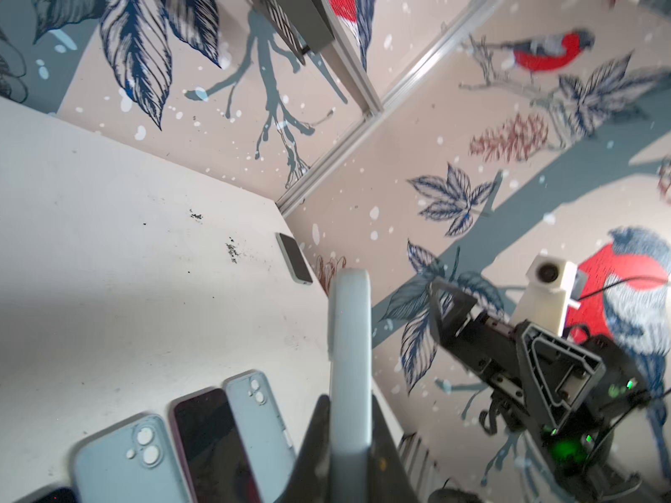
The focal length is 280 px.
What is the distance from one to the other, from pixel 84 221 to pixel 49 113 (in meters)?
0.21

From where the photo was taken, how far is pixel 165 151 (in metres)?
0.60

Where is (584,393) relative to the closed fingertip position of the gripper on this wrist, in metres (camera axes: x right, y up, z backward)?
(0.190, -0.054, -0.119)

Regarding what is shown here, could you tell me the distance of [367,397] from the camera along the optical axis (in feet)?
0.24

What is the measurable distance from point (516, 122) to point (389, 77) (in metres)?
0.35

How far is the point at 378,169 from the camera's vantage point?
818 millimetres

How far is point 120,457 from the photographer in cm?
26.8

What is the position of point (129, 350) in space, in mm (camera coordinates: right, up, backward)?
(-231, -104, -329)

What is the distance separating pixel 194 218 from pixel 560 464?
2.065ft

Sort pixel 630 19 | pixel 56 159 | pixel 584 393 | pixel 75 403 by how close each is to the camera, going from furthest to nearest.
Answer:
pixel 630 19
pixel 56 159
pixel 75 403
pixel 584 393

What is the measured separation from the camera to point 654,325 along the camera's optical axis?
532 millimetres

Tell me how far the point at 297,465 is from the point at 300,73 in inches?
27.82

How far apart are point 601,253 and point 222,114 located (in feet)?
2.77

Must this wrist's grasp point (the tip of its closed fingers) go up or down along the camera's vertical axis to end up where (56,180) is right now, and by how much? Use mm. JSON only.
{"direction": "up", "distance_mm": 137}

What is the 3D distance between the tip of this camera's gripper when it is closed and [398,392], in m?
0.75

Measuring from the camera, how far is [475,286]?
676 millimetres

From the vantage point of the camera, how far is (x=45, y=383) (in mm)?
260

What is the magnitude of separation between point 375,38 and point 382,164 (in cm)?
28.5

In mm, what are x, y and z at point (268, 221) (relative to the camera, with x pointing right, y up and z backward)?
(-186, 78, -792)

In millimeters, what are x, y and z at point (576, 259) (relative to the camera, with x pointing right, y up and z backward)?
(514, -15, -587)

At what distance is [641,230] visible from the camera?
0.54m

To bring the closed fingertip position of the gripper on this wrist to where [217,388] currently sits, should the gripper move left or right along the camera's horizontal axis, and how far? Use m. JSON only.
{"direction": "left", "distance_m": 0.153}

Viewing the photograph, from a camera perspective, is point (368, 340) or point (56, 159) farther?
point (56, 159)

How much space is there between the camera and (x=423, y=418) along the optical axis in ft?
2.37

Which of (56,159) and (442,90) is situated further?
(442,90)

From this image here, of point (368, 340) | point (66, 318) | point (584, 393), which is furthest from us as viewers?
point (66, 318)

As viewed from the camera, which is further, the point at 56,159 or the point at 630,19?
the point at 630,19
